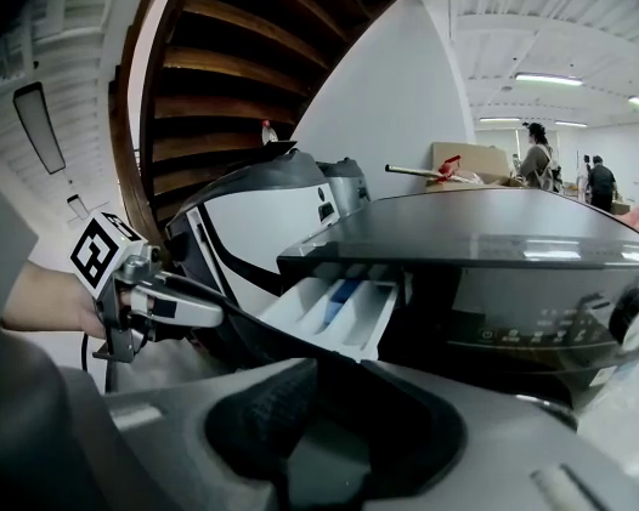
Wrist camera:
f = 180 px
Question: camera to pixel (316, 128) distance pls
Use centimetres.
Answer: It's 152.3 cm away.

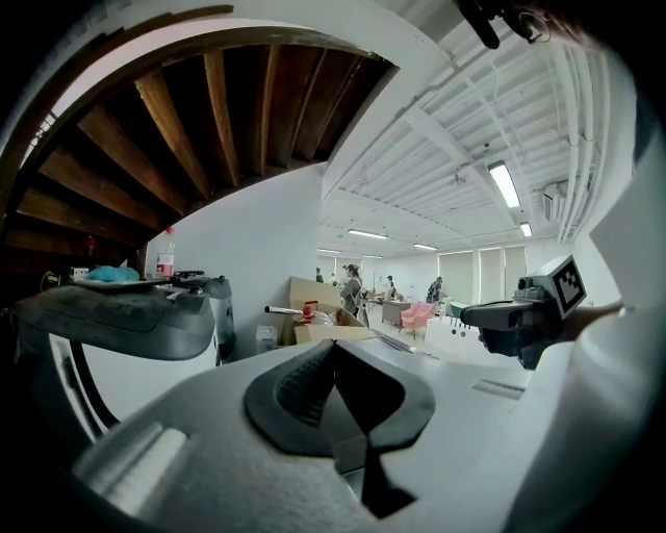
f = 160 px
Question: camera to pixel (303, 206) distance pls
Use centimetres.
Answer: It's 167.3 cm away.

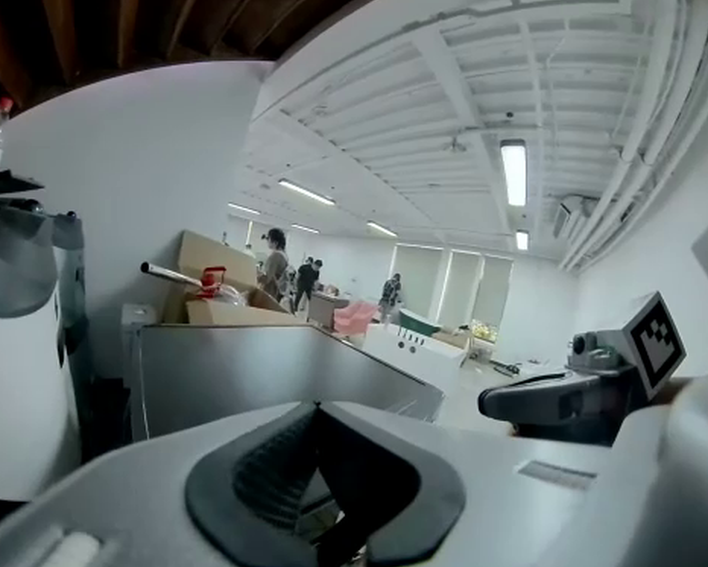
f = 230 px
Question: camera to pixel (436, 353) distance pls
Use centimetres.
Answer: It's 320.2 cm away.

